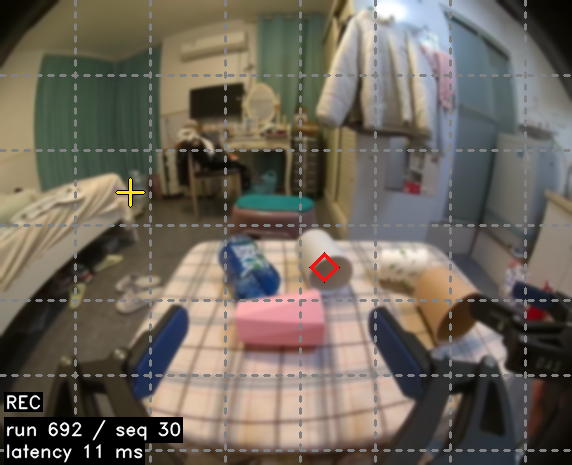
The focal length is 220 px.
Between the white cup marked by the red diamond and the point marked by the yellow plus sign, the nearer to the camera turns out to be the white cup marked by the red diamond.
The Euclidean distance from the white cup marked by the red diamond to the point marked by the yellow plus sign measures 2.832 m.
